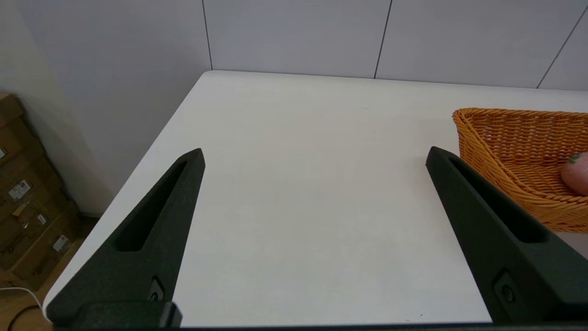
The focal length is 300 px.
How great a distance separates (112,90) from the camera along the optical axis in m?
0.744

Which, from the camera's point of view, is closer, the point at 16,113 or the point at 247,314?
the point at 247,314

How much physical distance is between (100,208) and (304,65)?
102.3 cm

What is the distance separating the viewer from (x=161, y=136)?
1.544ft

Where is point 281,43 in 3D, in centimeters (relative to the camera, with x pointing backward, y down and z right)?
(-64.3, -27.3, -3.7)

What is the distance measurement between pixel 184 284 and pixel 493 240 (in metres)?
0.285

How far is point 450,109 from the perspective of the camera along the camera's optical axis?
605 mm

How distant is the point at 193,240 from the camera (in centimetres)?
33.1

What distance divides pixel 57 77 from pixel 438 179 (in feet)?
3.048

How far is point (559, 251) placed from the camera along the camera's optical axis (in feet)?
0.235

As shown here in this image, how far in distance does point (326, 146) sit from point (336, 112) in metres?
0.114

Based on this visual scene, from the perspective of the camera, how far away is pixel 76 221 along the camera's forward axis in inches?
46.28

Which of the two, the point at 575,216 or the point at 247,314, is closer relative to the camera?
the point at 247,314

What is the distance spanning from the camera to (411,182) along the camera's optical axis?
1.416 ft

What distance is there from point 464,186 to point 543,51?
2.531 feet

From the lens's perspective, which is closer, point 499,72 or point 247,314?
point 247,314

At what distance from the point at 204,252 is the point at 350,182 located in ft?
0.705

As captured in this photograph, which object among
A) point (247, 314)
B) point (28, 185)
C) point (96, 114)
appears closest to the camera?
point (247, 314)

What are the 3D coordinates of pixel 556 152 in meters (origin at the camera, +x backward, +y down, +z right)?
(-0.468, -0.027, 0.411)

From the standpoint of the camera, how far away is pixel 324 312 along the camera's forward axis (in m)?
0.280

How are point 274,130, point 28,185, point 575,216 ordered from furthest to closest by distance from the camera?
point 28,185 → point 274,130 → point 575,216

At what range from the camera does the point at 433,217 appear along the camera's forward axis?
38.4 centimetres

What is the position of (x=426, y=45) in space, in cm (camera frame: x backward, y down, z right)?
(-63.7, -26.8, 27.6)
